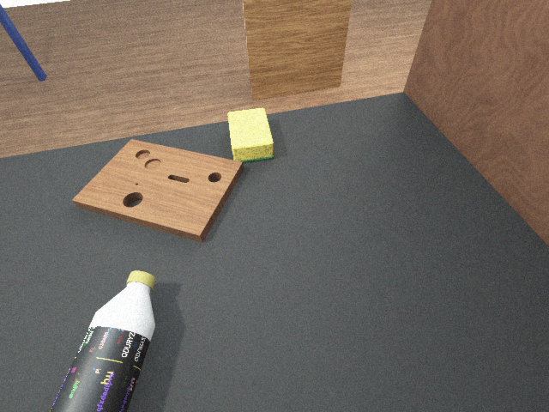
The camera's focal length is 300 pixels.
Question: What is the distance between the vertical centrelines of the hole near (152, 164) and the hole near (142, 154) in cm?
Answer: Around 3.5 centimeters

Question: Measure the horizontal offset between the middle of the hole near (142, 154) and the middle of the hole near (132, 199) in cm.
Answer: Around 10.4 centimeters

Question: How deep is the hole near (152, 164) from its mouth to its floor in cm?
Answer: Around 0.5 centimeters

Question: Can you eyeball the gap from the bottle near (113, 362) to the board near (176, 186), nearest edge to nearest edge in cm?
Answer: Around 7.7 centimeters

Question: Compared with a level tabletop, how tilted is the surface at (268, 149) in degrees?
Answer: Around 90°

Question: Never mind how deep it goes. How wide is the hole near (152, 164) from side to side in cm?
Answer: Around 2.7 centimeters

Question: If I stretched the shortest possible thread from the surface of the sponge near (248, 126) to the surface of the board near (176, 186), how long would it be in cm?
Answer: Around 0.8 centimeters

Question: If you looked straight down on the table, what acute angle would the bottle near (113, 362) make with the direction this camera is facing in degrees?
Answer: Around 8°

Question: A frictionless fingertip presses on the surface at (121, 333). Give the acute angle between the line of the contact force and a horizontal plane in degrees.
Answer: Around 60°

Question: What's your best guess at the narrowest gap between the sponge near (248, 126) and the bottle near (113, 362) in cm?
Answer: Around 23.7 centimeters

